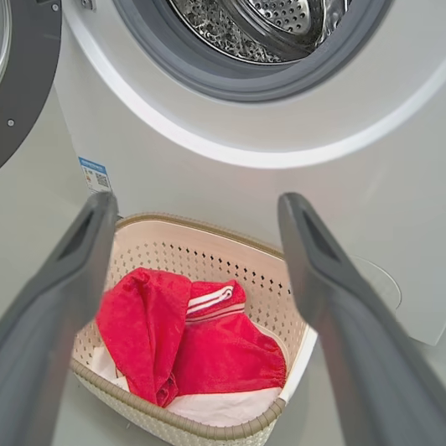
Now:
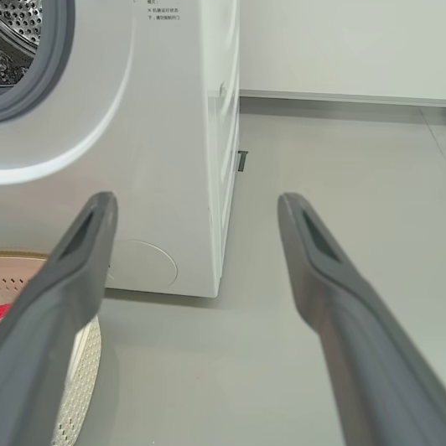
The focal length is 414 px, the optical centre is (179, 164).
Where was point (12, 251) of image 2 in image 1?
[229, 234]
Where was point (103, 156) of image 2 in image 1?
[368, 162]
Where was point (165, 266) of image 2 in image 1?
[388, 295]
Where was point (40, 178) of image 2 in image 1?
[281, 169]
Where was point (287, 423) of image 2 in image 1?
out of view
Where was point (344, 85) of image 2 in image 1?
out of view
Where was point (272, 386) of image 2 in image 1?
out of view
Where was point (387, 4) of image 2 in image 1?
out of view
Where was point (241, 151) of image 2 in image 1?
out of view
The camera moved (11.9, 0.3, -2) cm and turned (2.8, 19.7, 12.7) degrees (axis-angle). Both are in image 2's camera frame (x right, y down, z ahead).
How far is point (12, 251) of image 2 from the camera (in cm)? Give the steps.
In image 1: (229, 234)
Lens distortion: small
Without the rotation = (229, 234) rotated by (-2.8, -19.7, -12.7) degrees = (103, 259)
Shift in x = 103 − 12 = 91 px
Pixels from centre = 103 − 179 = -76 px
Depth = (focal length × move right − pixels from centre × move ahead) / shift = (414 × 11.9 − (-76) × (-2)) / 91 = (4926.6 − 152) / 91 = 4774.6 / 91 = 52.5 cm
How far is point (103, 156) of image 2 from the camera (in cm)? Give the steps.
In image 1: (368, 162)
Lens distortion: small
Without the rotation = (368, 162) rotated by (-2.8, -19.7, -12.7) degrees = (213, 159)
Shift in x = 213 − 103 = 110 px
Pixels from centre = 213 − 179 = 34 px
Depth = (focal length × move right − pixels from centre × move ahead) / shift = (414 × 11.9 − 34 × (-2)) / 110 = (4926.6 − (-68)) / 110 = 4994.6 / 110 = 45.4 cm
